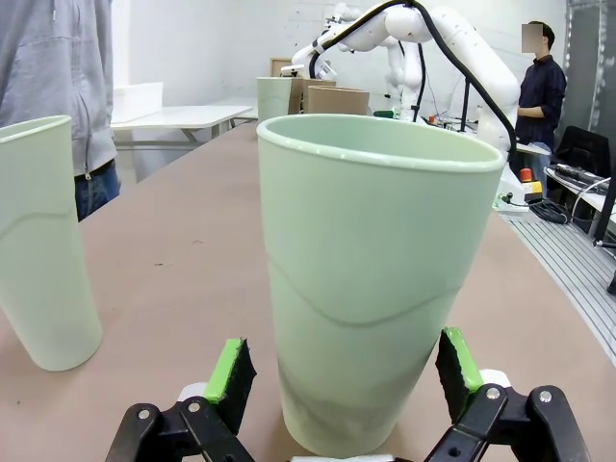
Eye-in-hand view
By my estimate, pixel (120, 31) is 1.57 metres from the camera.
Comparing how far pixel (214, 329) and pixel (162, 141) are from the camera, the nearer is pixel (214, 329).
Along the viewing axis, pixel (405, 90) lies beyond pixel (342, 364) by 1.83 metres.
